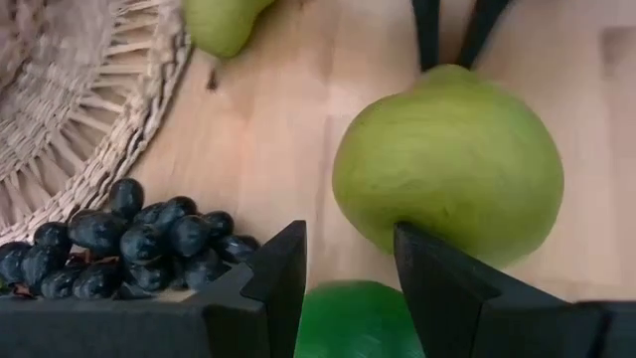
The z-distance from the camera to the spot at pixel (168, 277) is 14.2 centimetres.
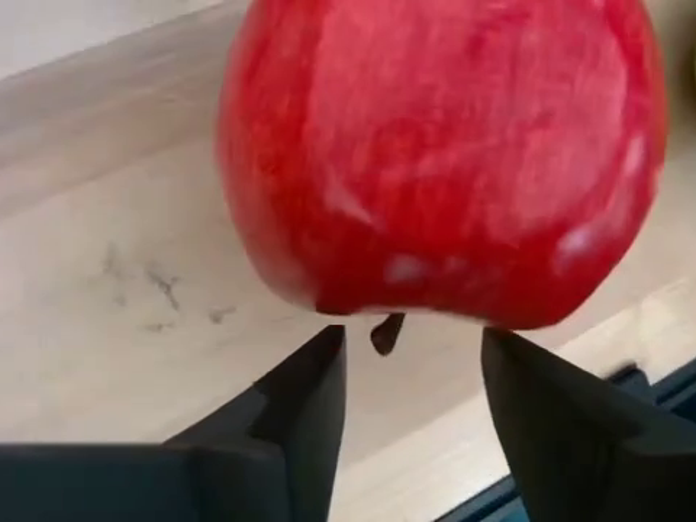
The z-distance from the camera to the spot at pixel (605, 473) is 5.5 centimetres.
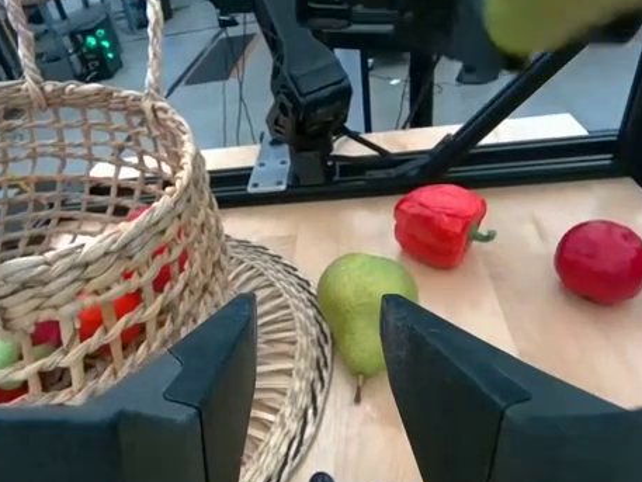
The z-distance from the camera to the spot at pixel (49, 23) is 363.8 centimetres.
